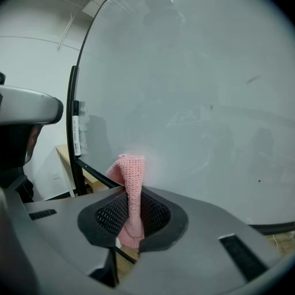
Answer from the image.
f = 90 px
> Which one is more in the foreground, pixel (128, 117) or pixel (169, 87)? Tell me briefly.
It looks like pixel (169, 87) is nearer.
> How much distance separates the camera from pixel (78, 143)? Report lengths in inches. Tell me briefly.
I'd estimate 7 inches.
> Along the optical axis, what's the offset from the whiteboard at pixel (214, 114) to pixel (93, 170)? Report lengths in inches. Tell me briefly.
My estimate is 4 inches.
> Give me the range from the camera to pixel (86, 167). Report lengths in inches. Tell me briefly.
Depth: 7 inches.
> Is it more than 6 inches from the camera to pixel (183, 101)?
No
> How far away does pixel (79, 180) sit from the point where this was shot? Report lengths in inches. Tell me briefly.
Pixel (79, 180) sits about 10 inches away.
